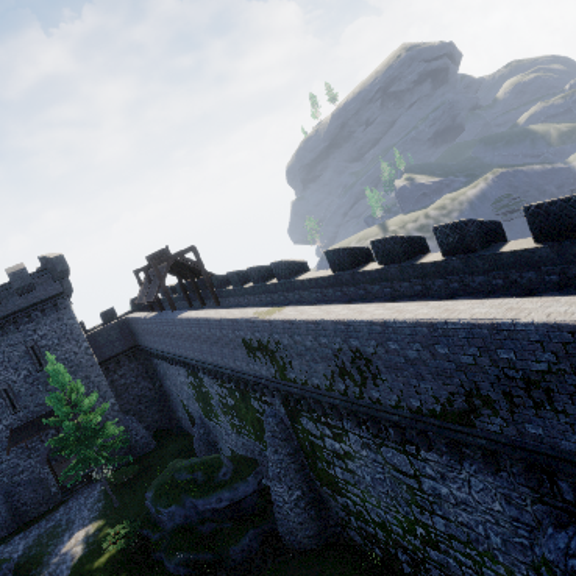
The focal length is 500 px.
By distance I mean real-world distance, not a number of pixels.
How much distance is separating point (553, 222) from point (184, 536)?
2063cm

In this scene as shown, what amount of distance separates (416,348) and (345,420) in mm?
6240

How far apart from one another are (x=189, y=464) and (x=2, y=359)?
18750 mm

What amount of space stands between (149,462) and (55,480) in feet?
25.0

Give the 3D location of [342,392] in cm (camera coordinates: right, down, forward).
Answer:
(154, 307, 1476)

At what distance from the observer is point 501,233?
1463 cm

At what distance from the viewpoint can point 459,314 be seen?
392 inches

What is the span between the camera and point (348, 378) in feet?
46.3

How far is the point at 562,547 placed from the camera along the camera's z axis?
32.5 ft

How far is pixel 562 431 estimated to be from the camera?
28.9 ft

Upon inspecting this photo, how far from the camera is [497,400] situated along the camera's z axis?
9763 mm

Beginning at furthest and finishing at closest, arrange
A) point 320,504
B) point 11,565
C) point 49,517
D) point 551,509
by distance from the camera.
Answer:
point 49,517
point 11,565
point 320,504
point 551,509

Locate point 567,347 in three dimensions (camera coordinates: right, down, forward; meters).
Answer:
(4.27, 0.92, 8.05)

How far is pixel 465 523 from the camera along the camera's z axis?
1330 cm

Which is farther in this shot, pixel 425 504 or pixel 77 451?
pixel 77 451

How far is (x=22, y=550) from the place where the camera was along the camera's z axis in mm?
30666

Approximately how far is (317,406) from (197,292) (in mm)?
18951

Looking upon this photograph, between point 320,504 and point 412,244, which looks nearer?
point 412,244

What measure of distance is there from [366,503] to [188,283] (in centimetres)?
2349

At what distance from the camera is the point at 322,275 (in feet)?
68.8

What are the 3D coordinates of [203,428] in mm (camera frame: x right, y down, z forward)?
(-5993, 9857, 34656)

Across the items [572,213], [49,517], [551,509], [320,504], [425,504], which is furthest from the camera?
[49,517]

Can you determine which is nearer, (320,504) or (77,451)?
(320,504)
